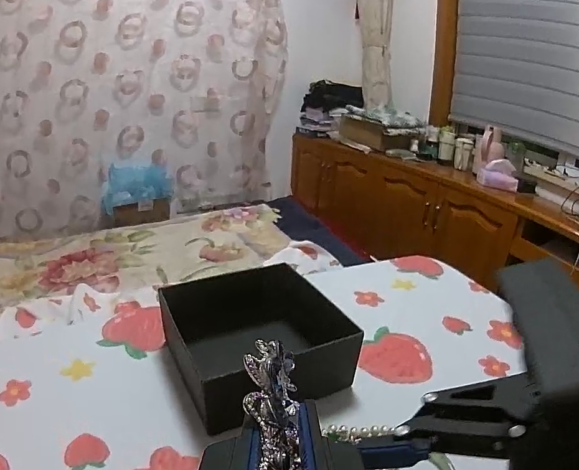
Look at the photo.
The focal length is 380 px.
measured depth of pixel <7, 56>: 1.40 m
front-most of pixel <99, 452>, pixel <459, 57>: Pixel <99, 452>
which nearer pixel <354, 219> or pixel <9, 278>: Pixel <9, 278>
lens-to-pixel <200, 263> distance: 1.15 m
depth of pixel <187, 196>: 2.18 m
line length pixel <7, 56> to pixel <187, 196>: 1.35 m
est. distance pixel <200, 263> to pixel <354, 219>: 1.08 m
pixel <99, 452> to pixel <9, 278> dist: 1.06 m
